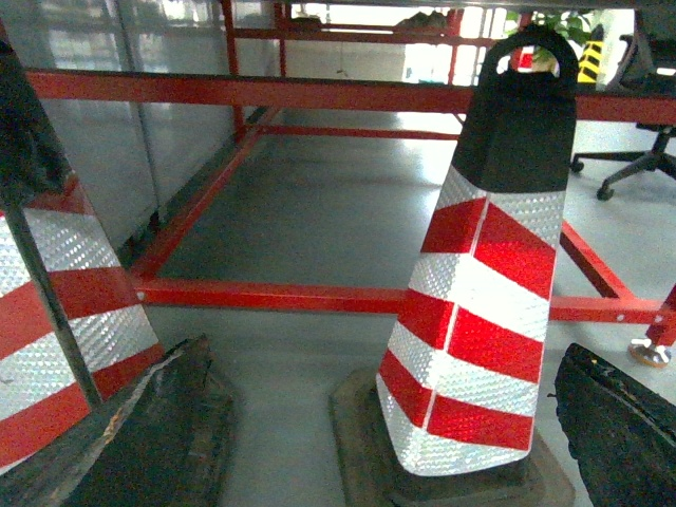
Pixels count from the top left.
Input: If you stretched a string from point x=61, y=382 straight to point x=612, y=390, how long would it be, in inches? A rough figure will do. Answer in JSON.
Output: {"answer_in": 21}
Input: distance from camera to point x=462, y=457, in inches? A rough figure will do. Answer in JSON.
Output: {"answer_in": 24}
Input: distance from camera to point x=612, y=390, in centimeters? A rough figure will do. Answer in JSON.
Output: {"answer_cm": 8}
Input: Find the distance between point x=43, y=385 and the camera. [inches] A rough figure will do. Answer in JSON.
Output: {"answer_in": 18}
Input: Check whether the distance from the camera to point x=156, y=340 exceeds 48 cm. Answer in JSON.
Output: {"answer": true}
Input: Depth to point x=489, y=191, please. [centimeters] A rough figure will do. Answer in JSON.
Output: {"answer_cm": 45}
